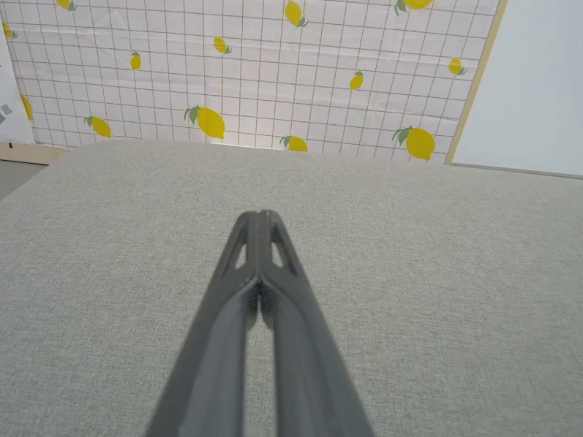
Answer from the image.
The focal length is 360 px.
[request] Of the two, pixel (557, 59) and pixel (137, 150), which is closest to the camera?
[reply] That would be pixel (137, 150).
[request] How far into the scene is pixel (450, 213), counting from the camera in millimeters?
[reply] Approximately 392 millimetres.
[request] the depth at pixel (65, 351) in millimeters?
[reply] It's about 222 millimetres away.
